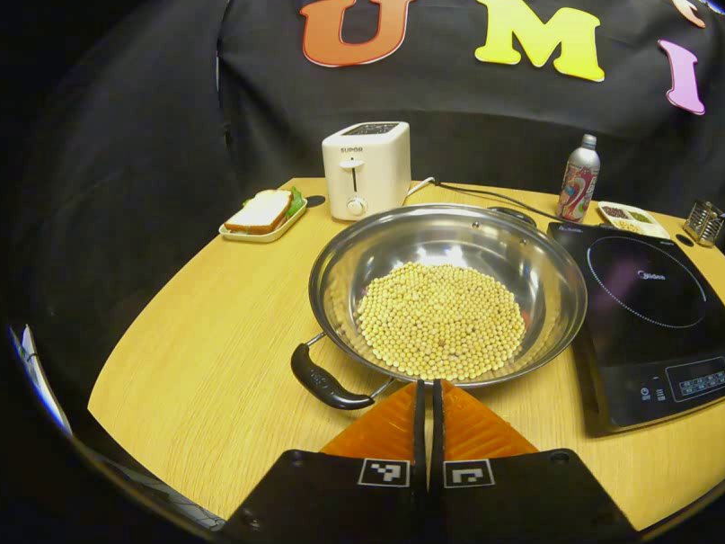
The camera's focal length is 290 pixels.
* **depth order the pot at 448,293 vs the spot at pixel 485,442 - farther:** the pot at 448,293
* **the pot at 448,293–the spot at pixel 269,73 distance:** 76.7 cm
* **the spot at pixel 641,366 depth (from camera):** 14.5 cm
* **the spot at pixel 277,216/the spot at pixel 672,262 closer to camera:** the spot at pixel 672,262
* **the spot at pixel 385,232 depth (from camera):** 33.4 cm
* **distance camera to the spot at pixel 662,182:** 44.1 cm
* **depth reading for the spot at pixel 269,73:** 56.6 cm
